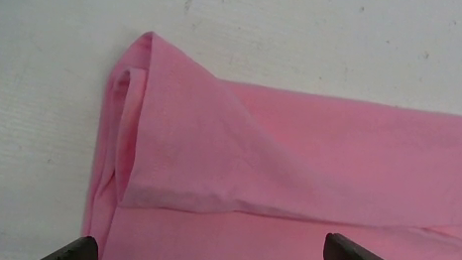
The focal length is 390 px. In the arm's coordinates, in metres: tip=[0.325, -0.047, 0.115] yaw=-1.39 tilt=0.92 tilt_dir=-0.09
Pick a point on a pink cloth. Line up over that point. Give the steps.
Pink cloth: at (222, 179)
Going straight down, the gripper lands at: (161, 220)
Gap right in the image ≈ 0.033 m
Gap up in the image ≈ 0.025 m
Image right, in the arm's axes = (cos(yaw), sin(yaw)) = (cos(-1.39), sin(-1.39)) = (0.180, -0.984)
Image up, in the arm's axes = (-sin(yaw), cos(yaw)) = (0.984, 0.180)
Move = gap right × image right + gap up × image up = 0.033 × (0.180, -0.984) + 0.025 × (0.984, 0.180) = (0.031, -0.028) m
Goal = tip + move = (0.325, -0.047) + (0.031, -0.028) = (0.356, -0.075) m
Distance to move = √(0.031² + (-0.028)²) = 0.042 m
Lined up to begin with (within 0.02 m)? 0.042 ≥ 0.02, so no
